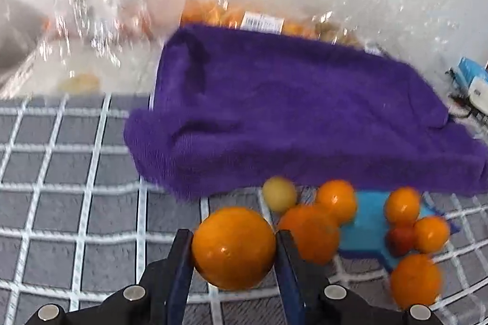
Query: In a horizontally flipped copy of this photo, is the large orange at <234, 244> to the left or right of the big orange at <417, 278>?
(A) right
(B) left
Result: A
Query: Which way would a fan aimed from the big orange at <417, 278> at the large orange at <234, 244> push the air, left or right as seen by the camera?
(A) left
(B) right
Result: A
